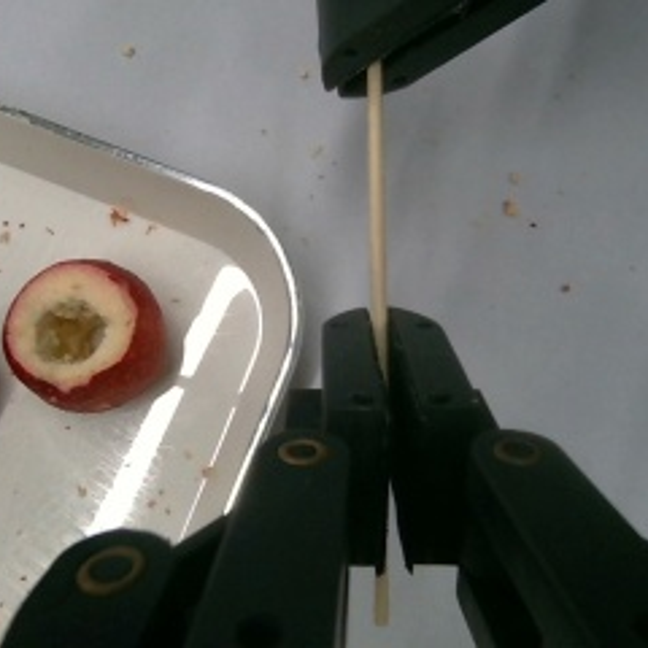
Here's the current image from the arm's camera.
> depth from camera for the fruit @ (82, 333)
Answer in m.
Approximately 0.114 meters.
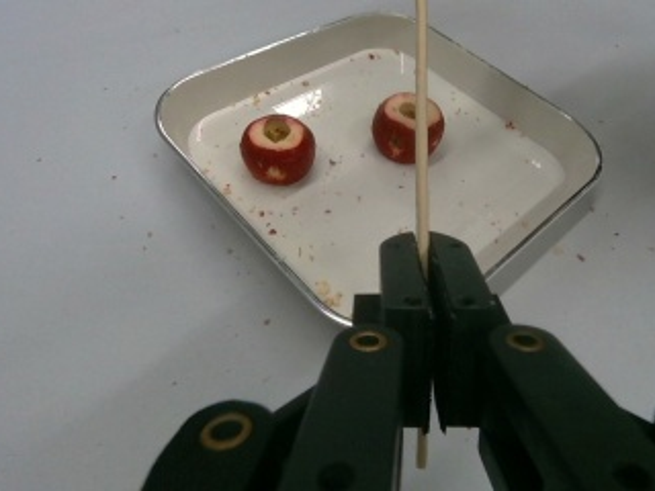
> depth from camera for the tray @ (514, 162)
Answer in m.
Approximately 0.206 meters.
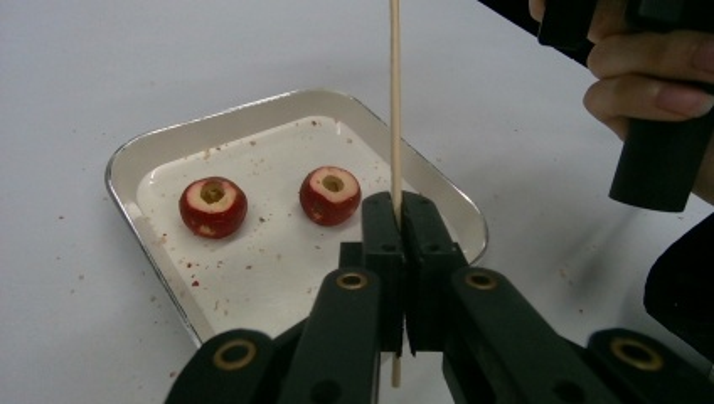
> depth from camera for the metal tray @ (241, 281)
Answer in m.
Approximately 0.161 meters.
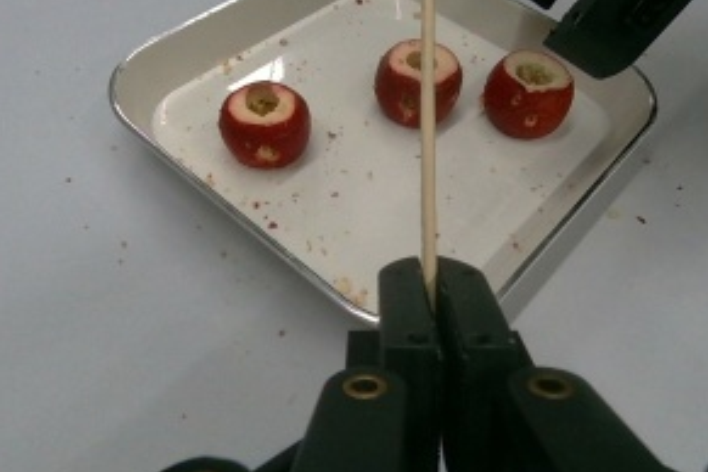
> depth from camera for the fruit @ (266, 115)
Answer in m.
Approximately 0.168 meters.
